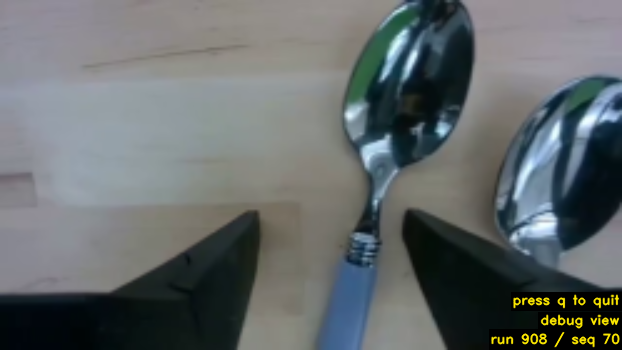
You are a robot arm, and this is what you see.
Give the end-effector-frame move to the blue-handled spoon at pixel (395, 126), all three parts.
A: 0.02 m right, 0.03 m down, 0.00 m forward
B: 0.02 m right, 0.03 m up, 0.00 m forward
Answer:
B
